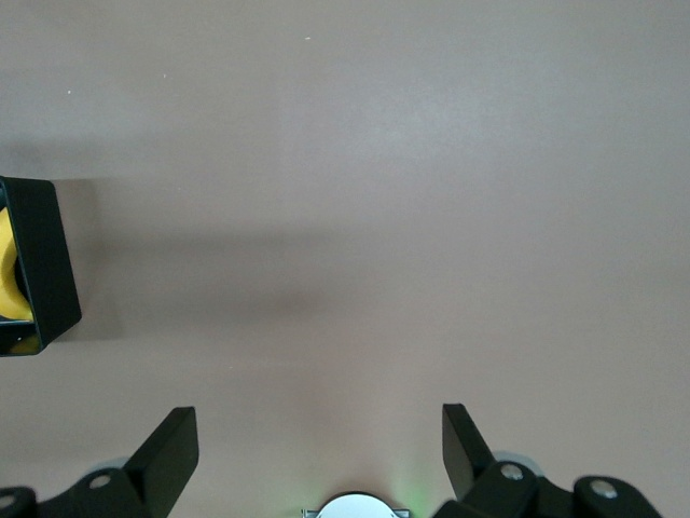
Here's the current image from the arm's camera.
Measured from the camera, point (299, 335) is 26 inches away.
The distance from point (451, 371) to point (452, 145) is 14 inches.
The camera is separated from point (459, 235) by 24 inches.
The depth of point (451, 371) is 26 inches.
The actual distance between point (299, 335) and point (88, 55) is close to 19 inches.
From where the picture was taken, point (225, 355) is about 26 inches away.
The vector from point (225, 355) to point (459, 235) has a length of 16 inches.
